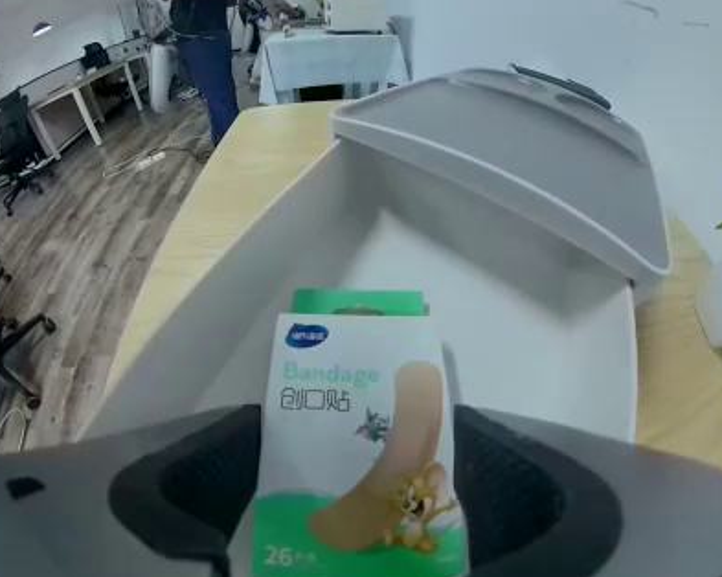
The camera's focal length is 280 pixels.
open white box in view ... yes
